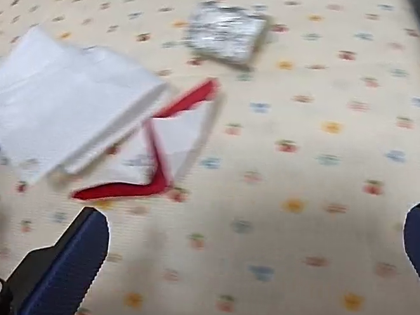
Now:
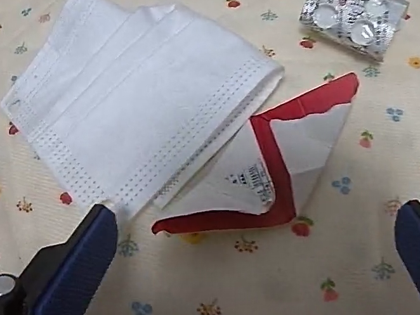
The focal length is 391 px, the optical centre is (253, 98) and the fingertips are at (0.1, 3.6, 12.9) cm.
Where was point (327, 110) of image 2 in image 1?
[191, 108]
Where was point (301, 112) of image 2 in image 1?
[174, 112]
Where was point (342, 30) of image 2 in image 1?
[214, 48]
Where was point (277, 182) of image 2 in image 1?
[155, 162]
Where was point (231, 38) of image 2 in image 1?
[129, 65]
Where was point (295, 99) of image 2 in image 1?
[173, 103]
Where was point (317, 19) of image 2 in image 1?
[194, 42]
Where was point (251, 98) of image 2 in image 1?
[143, 106]
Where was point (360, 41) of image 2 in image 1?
[227, 54]
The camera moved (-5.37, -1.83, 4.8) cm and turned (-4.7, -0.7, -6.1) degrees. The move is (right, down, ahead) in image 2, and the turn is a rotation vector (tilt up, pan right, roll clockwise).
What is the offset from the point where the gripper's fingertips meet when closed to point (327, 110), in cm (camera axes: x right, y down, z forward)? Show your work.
In image 1: (191, 108)
Lens distortion: small
Without the rotation = (191, 108) rotated by (4.7, 0.7, 6.1) degrees = (197, 70)
Shift in x = 197 - 327 = -130 px
Pixels from centre = 197 - 253 = -56 px
Depth = (focal length * move right - pixels from centre * move ahead) / shift = (391 * (-5.37) - (-56) * 4.8) / (-130) = (-2099.67 - (-268.8)) / (-130) = -1830.87 / (-130) = 14.1 cm
Right of the camera = (x - centre x) * depth / focal length = (327 - 253) * 14.1 / 391 = 2.7 cm
Down from the camera = (y - centre y) * depth / focal length = (110 - 98) * 14.1 / 391 = 0.4 cm
From the fingertips = (right, down, depth) - fingertips = (2.7, 0.4, 14.1) - (0.1, 3.6, 12.9) = (2.6, -3.2, 1.2) cm
Would the fingertips close on that exact spot? no
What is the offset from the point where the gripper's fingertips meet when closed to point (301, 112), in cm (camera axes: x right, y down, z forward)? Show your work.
In image 1: (174, 112)
Lens distortion: small
Without the rotation = (174, 112) rotated by (4.7, 0.7, 6.1) degrees = (180, 72)
Shift in x = 180 - 301 = -121 px
Pixels from centre = 180 - 253 = -73 px
Depth = (focal length * move right - pixels from centre * move ahead) / shift = (391 * (-5.37) - (-73) * 4.8) / (-121) = (-2099.67 - (-350.4)) / (-121) = -1749.27 / (-121) = 14.5 cm
Right of the camera = (x - centre x) * depth / focal length = (301 - 253) * 14.5 / 391 = 1.8 cm
Down from the camera = (y - centre y) * depth / focal length = (112 - 98) * 14.5 / 391 = 0.5 cm
From the fingertips = (right, down, depth) - fingertips = (1.8, 0.5, 14.5) - (0.1, 3.6, 12.9) = (1.7, -3.1, 1.6) cm
Would the fingertips close on that exact spot? no
